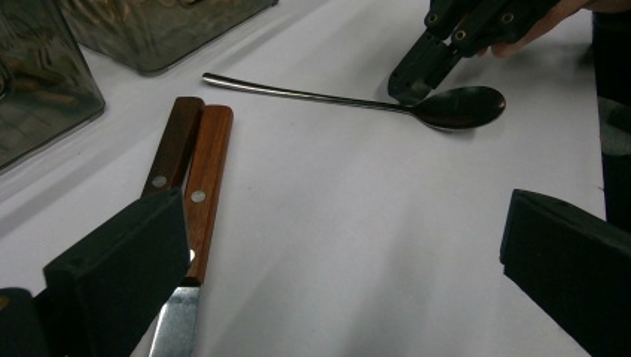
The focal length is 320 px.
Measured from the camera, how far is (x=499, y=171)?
18.5 cm

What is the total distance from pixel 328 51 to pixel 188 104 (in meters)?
0.119

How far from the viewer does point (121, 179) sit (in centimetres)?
15.4

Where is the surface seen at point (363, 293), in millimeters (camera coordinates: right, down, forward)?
(20, 47, 133)

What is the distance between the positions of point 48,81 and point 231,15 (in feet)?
0.434

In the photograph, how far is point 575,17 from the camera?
1.111 ft

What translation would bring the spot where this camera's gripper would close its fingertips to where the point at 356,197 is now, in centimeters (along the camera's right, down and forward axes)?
(1.1, 0.2, 4.9)

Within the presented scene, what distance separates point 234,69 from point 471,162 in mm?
162

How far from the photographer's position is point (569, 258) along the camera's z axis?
0.065m

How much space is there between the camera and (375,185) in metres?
0.169

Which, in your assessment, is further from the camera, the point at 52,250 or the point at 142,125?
the point at 142,125

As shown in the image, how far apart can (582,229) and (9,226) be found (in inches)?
7.62

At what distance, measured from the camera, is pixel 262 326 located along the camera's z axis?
4.73 inches

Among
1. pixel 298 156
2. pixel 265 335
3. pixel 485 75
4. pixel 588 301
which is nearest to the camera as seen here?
pixel 588 301

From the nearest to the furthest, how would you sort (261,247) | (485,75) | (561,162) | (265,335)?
(265,335) < (261,247) < (561,162) < (485,75)

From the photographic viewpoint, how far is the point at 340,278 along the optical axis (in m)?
0.135

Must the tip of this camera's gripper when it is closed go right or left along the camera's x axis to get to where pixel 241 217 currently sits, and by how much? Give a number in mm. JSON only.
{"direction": "left", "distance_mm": 43}

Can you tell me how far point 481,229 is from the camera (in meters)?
0.159

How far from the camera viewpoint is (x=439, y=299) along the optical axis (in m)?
0.134

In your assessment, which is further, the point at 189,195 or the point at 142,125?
the point at 142,125

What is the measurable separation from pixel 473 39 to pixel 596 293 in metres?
0.148

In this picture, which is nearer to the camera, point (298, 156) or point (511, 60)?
point (298, 156)

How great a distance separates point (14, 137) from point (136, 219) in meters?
0.131

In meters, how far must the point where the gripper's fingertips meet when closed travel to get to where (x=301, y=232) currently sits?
0.041

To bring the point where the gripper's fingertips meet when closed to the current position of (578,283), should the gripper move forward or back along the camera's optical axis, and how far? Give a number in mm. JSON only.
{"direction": "back", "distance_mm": 49}

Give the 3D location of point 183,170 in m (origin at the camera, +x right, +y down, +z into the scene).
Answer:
(-0.063, -0.004, 0.153)

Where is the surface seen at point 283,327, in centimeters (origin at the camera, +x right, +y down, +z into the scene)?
(-1.2, 5.6, 12.1)
